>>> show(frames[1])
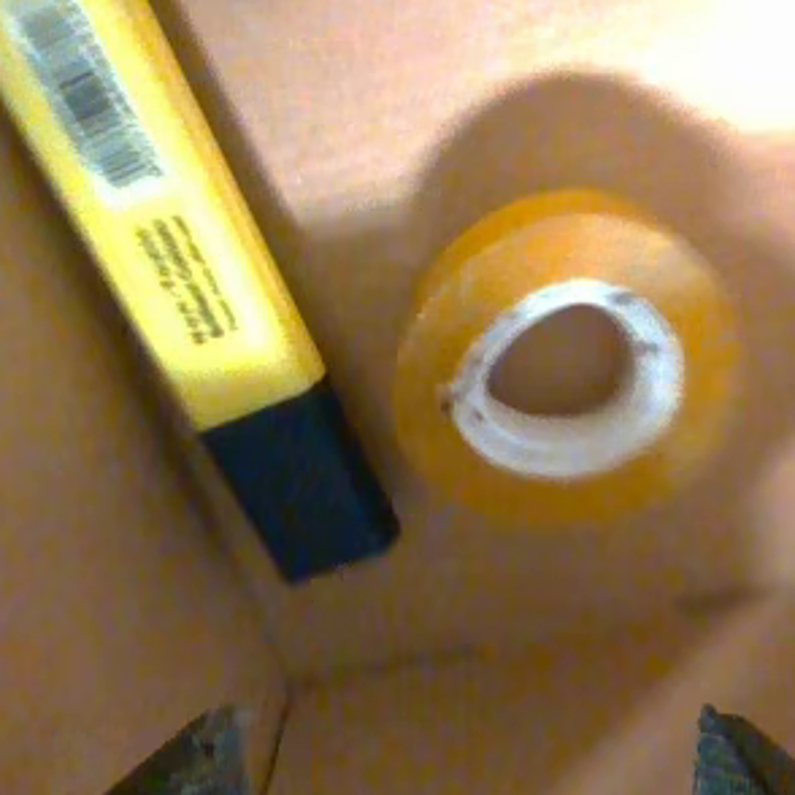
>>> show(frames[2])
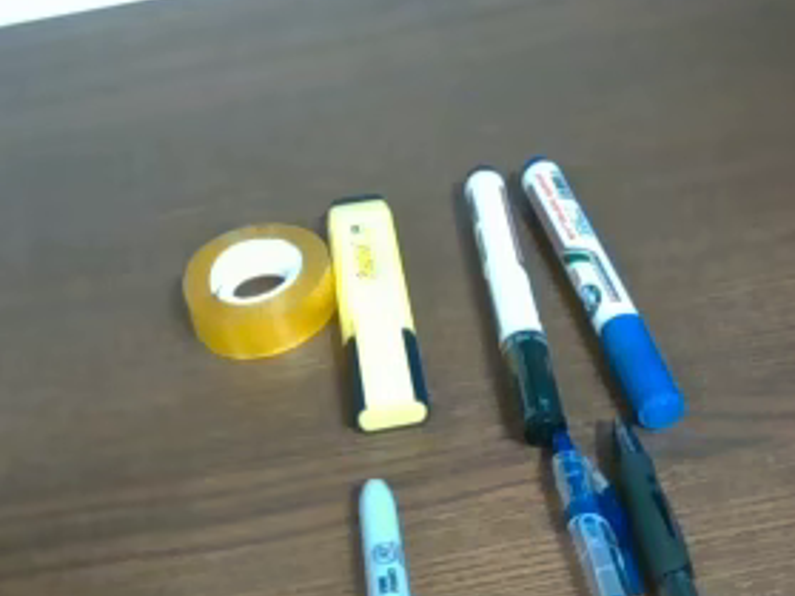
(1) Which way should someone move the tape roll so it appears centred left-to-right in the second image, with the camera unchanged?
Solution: right
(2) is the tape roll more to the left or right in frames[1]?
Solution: right
